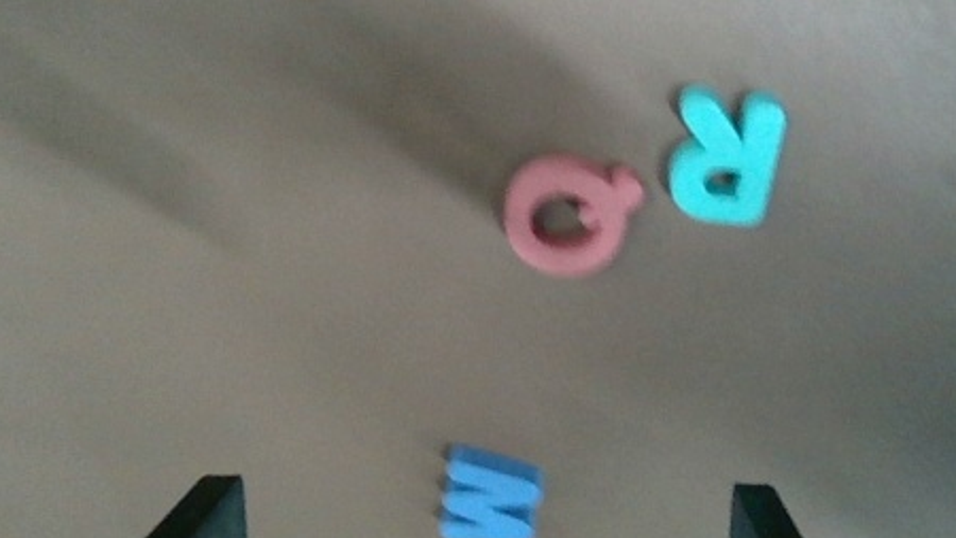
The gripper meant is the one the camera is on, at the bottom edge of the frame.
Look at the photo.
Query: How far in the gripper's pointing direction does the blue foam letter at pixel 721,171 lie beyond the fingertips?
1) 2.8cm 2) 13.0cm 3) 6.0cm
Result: 3) 6.0cm
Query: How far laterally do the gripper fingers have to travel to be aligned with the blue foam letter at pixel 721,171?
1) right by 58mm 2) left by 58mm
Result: 1) right by 58mm
